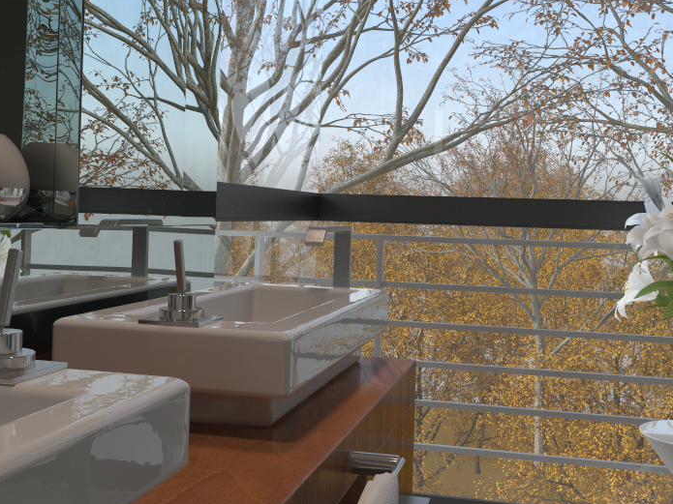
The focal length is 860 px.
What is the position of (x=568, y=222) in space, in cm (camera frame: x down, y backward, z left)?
(-10, -271, -73)

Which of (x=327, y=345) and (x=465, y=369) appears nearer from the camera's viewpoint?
(x=327, y=345)

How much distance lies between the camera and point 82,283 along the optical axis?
1.39 meters

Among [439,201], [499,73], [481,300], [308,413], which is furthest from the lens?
[481,300]

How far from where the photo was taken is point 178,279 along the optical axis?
1207mm

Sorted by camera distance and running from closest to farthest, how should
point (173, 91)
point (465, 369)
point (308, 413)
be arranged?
point (308, 413) → point (173, 91) → point (465, 369)

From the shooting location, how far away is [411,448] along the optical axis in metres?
1.82

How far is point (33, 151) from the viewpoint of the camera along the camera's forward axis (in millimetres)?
1350

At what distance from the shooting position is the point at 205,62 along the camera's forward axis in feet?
6.05

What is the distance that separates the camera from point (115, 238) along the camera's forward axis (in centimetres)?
149

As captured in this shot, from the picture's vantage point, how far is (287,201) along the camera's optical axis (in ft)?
8.34

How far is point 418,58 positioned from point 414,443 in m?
13.6

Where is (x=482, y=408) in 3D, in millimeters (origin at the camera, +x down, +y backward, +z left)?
(1197, -6637, -1118)

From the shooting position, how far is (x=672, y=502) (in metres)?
32.3

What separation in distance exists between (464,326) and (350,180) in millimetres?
8808

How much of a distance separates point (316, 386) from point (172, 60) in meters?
0.68

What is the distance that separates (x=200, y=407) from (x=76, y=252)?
340 millimetres

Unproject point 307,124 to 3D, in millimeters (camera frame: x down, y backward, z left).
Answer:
(-2298, -15336, 522)

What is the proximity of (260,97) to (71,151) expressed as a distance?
286cm

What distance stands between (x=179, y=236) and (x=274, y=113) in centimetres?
263

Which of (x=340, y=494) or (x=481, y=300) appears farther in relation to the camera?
(x=481, y=300)

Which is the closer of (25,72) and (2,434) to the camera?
(2,434)

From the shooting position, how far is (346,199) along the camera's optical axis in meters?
2.88
